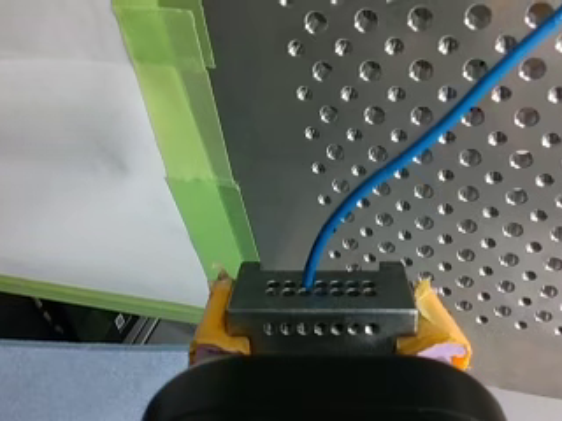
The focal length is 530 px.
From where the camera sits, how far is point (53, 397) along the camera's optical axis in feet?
1.505

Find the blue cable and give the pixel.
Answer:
(394, 167)

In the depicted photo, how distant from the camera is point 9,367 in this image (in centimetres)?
44.5

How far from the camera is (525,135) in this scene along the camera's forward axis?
0.211 metres

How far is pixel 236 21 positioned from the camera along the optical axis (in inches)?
8.76

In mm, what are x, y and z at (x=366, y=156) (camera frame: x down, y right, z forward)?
(-25, 40, 245)

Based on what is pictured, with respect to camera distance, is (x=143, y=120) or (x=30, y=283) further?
(x=30, y=283)

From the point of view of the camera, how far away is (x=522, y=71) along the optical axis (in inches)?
7.69

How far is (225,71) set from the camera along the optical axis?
24.1 cm

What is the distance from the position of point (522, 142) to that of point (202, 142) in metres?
0.152

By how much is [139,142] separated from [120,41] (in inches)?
2.30

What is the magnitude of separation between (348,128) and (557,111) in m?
0.085

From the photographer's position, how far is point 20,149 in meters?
0.338

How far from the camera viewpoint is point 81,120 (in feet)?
0.978

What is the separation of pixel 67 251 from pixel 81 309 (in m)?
0.524

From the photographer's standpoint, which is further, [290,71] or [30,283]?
[30,283]

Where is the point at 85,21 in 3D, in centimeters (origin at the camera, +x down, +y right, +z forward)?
(-8.6, -8.9, 25.2)
